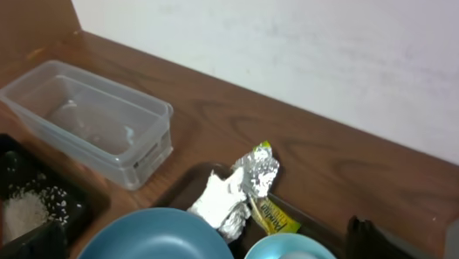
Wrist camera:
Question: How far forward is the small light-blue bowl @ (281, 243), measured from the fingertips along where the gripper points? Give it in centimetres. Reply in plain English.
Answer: Around 19.2cm to go.

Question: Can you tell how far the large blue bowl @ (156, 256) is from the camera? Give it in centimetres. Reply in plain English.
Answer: The depth is 38.6cm.

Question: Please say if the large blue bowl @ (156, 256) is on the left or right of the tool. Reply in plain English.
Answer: I'd say left.

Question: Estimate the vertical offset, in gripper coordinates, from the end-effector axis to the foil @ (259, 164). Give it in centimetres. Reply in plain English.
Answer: The gripper should go 14.2cm down.

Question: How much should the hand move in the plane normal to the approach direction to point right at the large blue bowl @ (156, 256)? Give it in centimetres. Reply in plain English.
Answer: Move 6.1cm left and 23.4cm down.

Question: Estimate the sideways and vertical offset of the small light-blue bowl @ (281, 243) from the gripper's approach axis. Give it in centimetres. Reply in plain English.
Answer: Go 9.9cm right and 18.7cm down.

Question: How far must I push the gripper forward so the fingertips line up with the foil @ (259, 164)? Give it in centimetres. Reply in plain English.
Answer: About 31.0cm along the axis.

